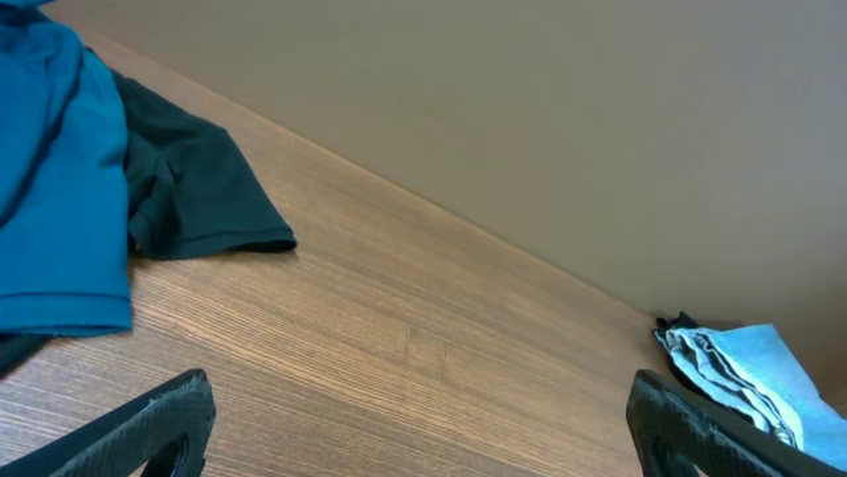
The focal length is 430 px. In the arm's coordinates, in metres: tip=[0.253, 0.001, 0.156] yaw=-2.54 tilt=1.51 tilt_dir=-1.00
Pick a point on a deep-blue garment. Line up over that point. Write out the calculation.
Deep-blue garment: pixel (62, 126)
Spot straight below the gripper: below the picture
Error right in the picture ≈ -0.240 m
Error up in the picture ≈ 0.267 m
Picture right, in the arm's axes = (cos(yaw), sin(yaw)) = (cos(-2.54), sin(-2.54)) = (-0.824, -0.566)
Picture up, in the arm's axes = (-sin(yaw), cos(yaw)) = (0.566, -0.824)
Move = error right × picture right + error up × picture up = -0.240 × (-0.824, -0.566) + 0.267 × (0.566, -0.824) = (0.349, -0.084) m
Goal = tip + move = (0.253, 0.001) + (0.349, -0.084) = (0.602, -0.083) m
Distance to move = √(0.349² + (-0.084)²) = 0.359 m
Already lined up (within 0.02 m)? 0.359 ≥ 0.02, so no
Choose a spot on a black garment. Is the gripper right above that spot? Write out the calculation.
Black garment: pixel (204, 212)
Spot straight below the gripper: below the picture
Error right in the picture ≈ -0.120 m
Error up in the picture ≈ 0.257 m
Picture right, in the arm's axes = (cos(yaw), sin(yaw)) = (cos(-2.54), sin(-2.54)) = (-0.824, -0.566)
Picture up, in the arm's axes = (-sin(yaw), cos(yaw)) = (0.566, -0.824)
Move = error right × picture right + error up × picture up = -0.120 × (-0.824, -0.566) + 0.257 × (0.566, -0.824) = (0.244, -0.144) m
Goal = tip + move = (0.253, 0.001) + (0.244, -0.144) = (0.497, -0.143) m
Distance to move = √(0.244² + (-0.144)²) = 0.283 m
Lined up (within 0.02 m)? 0.283 ≥ 0.02, so no
